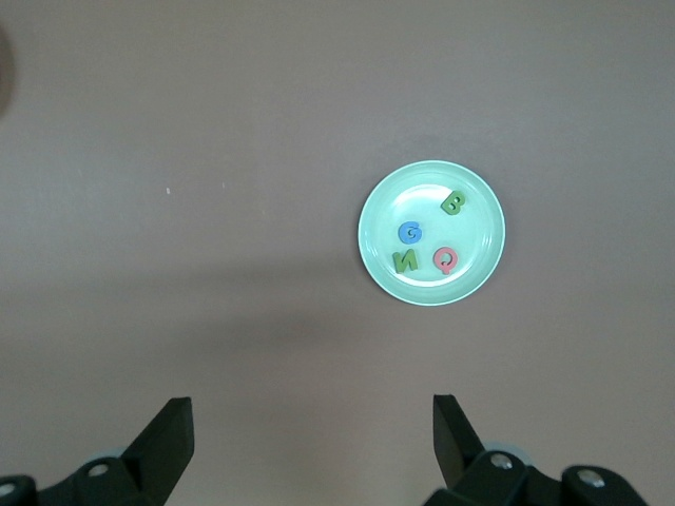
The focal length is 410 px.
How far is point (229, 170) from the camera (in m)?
0.58
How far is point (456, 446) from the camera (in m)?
0.12
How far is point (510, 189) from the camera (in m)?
0.56
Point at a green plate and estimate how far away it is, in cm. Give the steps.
Pixel: (432, 229)
Endpoints: (359, 232), (504, 232)
Span in pixels = 504 - 359 = 145 px
Actual span ≈ 19.6 cm
Distance = focal length × actual span / span in pixels = 410 × 19.6 / 145 = 55.4 cm
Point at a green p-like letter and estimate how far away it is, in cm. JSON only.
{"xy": [404, 263], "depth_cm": 57.4}
